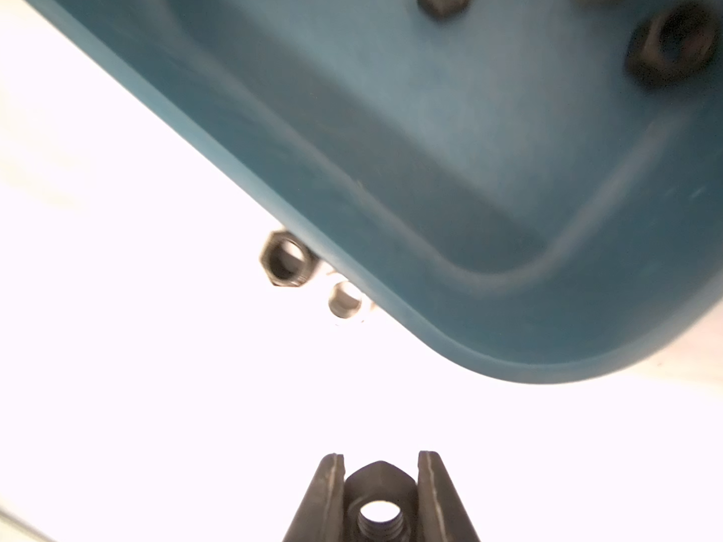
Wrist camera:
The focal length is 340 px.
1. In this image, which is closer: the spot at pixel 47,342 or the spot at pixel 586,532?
the spot at pixel 586,532
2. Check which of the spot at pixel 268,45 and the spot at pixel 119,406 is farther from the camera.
the spot at pixel 119,406
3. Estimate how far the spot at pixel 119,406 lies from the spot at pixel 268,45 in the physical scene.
7.5 in
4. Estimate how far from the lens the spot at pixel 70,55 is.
6.7 in
